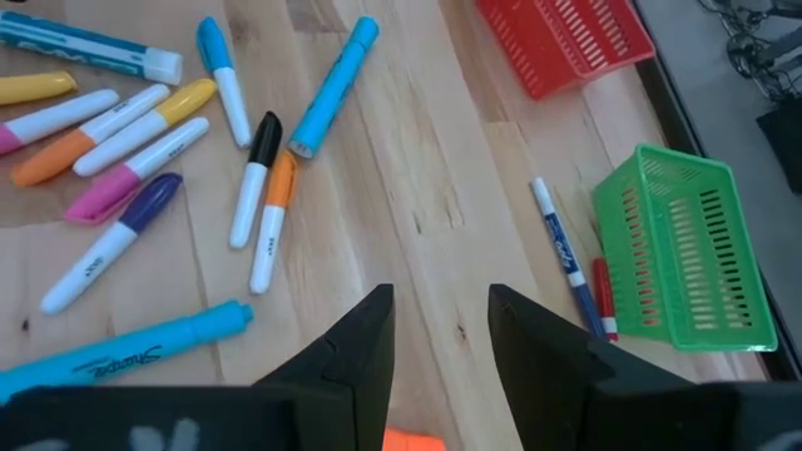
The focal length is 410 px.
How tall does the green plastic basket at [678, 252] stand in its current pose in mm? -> 55 mm
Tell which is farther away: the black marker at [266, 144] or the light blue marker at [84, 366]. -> the black marker
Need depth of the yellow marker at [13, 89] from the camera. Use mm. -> 206 mm
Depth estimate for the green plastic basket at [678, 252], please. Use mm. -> 367 mm
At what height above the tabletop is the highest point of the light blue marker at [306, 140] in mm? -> 16 mm
